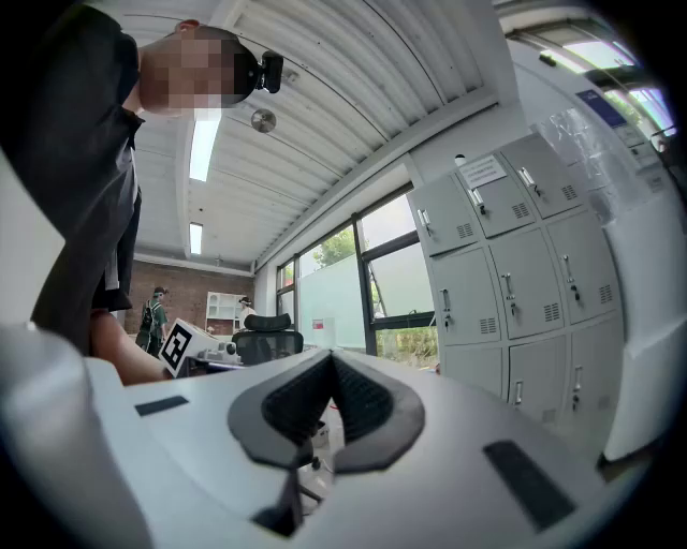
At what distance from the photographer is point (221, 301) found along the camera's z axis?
355.8 centimetres

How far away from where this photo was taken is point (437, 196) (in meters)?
0.76

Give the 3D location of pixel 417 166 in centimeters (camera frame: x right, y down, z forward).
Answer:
(78.1, -104.8, 134.4)

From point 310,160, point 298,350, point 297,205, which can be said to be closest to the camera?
point 298,350

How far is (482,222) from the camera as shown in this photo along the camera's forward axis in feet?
1.94

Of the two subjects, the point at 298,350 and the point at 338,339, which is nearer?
the point at 298,350

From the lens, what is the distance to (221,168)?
151.0 cm

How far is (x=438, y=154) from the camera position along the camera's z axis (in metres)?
1.19

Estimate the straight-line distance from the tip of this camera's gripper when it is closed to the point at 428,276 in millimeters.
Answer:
822

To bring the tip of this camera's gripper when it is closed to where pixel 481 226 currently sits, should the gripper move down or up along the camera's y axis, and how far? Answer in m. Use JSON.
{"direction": "up", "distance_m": 0.267}

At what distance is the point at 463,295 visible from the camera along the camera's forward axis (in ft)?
2.09

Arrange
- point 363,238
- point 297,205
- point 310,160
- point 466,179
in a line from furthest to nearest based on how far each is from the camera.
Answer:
1. point 297,205
2. point 363,238
3. point 310,160
4. point 466,179

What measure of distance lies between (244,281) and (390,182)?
4.25 metres

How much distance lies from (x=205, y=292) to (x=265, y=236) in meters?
2.25

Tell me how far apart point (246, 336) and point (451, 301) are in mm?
1249

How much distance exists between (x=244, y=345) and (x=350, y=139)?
2140 millimetres

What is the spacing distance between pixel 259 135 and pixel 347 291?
2130 mm

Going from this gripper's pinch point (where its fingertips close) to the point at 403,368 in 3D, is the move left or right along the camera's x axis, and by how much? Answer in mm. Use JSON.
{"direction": "right", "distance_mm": 43}

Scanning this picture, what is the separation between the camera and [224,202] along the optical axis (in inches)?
80.47

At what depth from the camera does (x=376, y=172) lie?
167.9 centimetres

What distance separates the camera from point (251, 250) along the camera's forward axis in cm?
364.4

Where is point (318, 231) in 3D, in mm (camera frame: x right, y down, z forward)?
(-325, -694, 2639)

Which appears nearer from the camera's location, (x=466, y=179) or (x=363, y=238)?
(x=466, y=179)

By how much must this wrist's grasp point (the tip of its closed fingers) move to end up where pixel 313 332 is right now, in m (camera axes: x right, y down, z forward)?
(-0.242, 0.578, 1.524)

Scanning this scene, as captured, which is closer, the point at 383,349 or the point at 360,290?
the point at 383,349

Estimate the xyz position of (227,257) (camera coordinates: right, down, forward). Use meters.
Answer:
(-2.910, -0.392, 3.787)

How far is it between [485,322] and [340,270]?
1.95 metres
